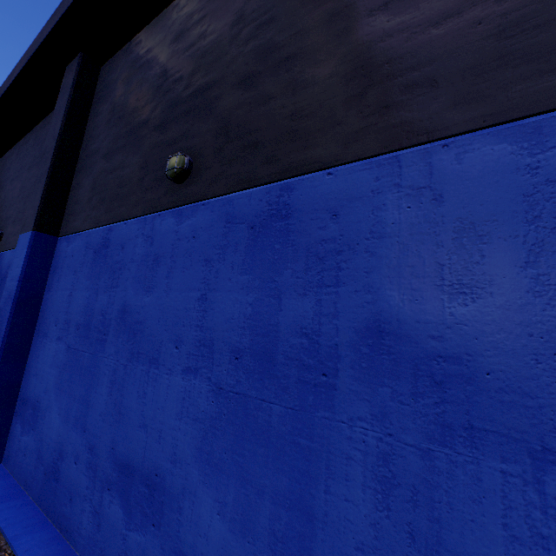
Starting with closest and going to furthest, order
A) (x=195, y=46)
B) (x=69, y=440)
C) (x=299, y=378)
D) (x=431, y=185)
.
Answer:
1. (x=431, y=185)
2. (x=299, y=378)
3. (x=69, y=440)
4. (x=195, y=46)

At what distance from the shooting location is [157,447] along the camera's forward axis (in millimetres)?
3447

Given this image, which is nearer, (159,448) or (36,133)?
(159,448)

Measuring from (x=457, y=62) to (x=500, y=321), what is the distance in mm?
2231

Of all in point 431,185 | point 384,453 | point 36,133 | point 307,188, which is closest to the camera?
point 384,453

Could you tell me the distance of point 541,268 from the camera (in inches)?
72.5

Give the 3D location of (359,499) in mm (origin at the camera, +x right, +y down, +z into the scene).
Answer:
(625, 1702, 2141)

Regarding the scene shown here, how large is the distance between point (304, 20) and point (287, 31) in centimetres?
25

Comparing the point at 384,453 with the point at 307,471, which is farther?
the point at 307,471

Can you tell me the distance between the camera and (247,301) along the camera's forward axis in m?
3.15

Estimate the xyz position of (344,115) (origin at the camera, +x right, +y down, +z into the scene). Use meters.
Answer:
(0.71, -1.73, 2.95)

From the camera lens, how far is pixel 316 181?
2973 millimetres

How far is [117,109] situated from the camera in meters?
6.44

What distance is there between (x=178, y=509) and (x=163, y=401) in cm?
115

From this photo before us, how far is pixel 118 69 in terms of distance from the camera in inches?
274

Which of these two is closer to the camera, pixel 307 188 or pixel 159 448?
pixel 307 188

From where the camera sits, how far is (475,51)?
236cm

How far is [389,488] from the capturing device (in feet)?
6.72

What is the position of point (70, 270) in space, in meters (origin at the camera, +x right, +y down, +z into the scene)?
(-4.47, -0.16, 6.00)

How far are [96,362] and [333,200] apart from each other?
15.0ft

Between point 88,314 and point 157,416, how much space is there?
2774 millimetres

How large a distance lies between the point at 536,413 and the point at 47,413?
23.3 ft

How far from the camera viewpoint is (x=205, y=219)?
386 centimetres
